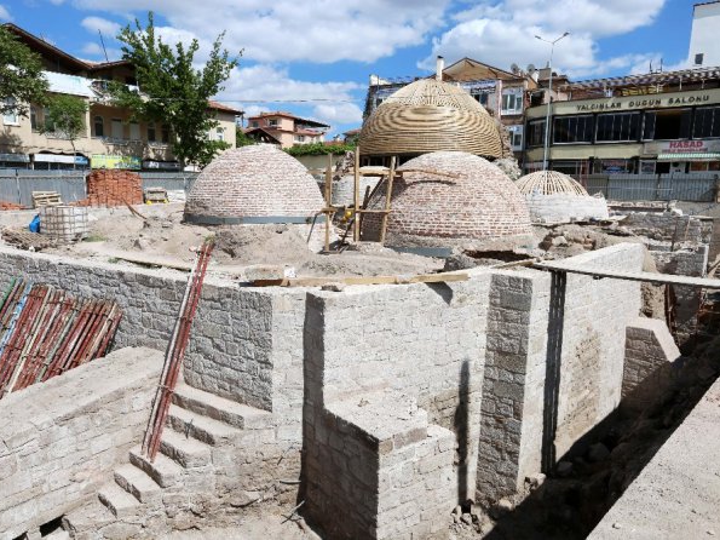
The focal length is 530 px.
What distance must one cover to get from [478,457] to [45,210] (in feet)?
35.9

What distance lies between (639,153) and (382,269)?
27684 millimetres

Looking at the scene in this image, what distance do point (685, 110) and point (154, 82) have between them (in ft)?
92.4

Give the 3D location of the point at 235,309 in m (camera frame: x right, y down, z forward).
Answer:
(-1.48, 0.47, 6.30)

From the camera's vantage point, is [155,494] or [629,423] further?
[629,423]

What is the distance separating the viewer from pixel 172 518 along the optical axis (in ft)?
19.5

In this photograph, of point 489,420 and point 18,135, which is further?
point 18,135

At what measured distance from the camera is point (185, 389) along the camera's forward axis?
6.80 metres

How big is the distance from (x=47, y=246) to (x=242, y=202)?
172 inches

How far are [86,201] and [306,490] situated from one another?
1555cm

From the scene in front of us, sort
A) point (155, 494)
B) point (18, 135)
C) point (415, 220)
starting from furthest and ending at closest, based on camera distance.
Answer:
point (18, 135) > point (415, 220) > point (155, 494)

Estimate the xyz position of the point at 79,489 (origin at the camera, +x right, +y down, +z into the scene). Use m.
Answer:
(-3.24, 2.54, 6.10)

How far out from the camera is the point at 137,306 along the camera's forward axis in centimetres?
748

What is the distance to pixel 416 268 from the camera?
367 inches

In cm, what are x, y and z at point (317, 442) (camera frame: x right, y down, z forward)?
(-50, 203, 622)

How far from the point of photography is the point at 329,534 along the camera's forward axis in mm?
6284

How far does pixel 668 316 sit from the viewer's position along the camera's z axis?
12.0 metres

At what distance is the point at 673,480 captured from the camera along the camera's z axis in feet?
10.4

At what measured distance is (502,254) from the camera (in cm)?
879

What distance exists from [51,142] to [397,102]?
18104 millimetres

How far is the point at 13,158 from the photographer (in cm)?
2483

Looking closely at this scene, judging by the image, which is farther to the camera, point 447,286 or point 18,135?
point 18,135

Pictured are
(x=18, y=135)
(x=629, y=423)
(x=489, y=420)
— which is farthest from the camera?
(x=18, y=135)
